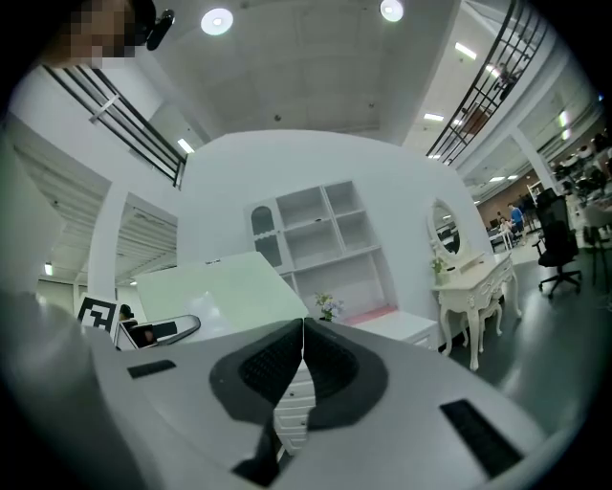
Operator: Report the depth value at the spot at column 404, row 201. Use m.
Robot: 1.32 meters
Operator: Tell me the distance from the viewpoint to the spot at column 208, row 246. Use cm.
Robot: 137 centimeters
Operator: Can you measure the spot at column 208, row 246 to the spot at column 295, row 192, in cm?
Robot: 106 centimeters
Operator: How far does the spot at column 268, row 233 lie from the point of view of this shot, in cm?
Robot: 107 centimeters
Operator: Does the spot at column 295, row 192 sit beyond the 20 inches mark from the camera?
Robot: yep
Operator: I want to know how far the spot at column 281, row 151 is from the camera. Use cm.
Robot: 162 centimeters
